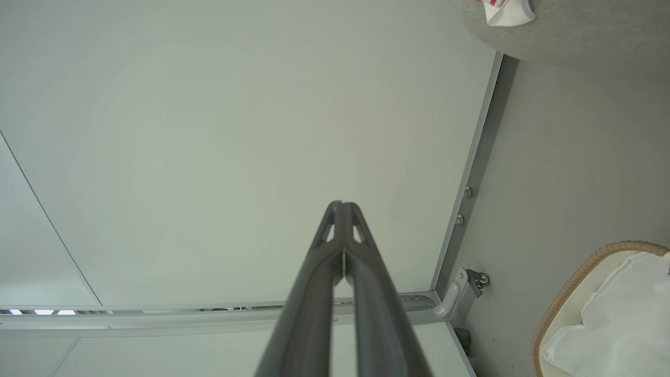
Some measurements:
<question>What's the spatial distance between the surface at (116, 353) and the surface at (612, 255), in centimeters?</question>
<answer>111.2 cm or so.</answer>
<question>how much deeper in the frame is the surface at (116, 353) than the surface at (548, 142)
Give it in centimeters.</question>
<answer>17.1 cm, approximately.</answer>
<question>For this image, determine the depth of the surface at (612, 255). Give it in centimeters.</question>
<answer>Estimated at 29.1 cm.</answer>
